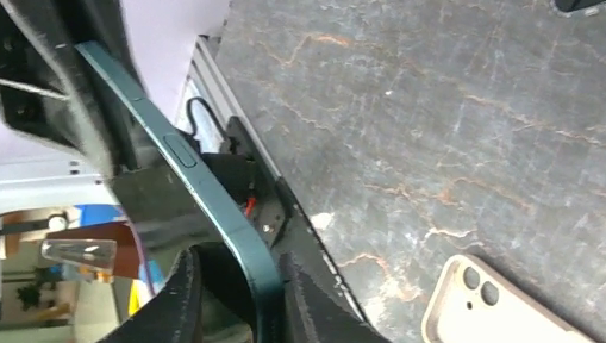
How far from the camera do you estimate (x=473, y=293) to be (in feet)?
1.17

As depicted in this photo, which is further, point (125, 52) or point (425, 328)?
point (425, 328)

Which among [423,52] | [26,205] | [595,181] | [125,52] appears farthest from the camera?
[26,205]

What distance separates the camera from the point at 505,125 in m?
0.35

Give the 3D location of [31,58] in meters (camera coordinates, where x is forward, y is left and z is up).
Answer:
(0.215, 0.118, 0.049)

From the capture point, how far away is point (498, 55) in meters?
0.35

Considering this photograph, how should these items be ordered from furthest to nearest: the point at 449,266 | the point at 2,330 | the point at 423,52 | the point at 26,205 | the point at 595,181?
the point at 2,330 > the point at 26,205 > the point at 423,52 > the point at 449,266 > the point at 595,181

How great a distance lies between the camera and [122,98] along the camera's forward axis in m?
0.17

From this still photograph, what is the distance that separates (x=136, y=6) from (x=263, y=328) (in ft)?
2.39

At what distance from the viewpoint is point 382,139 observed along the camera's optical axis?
0.44 m

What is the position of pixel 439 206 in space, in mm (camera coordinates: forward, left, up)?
(388, -99, -26)

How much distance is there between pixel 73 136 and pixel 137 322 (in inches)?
5.51

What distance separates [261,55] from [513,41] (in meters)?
0.36

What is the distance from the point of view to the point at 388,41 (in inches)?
17.52

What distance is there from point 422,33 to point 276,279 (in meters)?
0.33

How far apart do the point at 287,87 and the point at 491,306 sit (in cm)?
33.4

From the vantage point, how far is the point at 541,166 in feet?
1.06

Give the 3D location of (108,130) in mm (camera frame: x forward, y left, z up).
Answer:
(185, 72, 15)

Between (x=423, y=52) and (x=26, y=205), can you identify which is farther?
(x=26, y=205)

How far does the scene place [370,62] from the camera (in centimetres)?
46.3

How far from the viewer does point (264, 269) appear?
0.400ft

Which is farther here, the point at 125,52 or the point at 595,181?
the point at 595,181

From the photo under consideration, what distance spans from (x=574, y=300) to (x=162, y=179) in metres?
0.25
